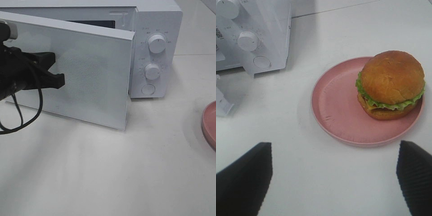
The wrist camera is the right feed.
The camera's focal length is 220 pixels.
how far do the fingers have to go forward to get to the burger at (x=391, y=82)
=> Close to 0.23 metres.
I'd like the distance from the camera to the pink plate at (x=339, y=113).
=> Somewhere near 0.43 metres.
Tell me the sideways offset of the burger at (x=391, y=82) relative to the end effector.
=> 0.09 metres right, more or less.
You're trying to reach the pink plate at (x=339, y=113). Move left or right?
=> Right, judging by the image.
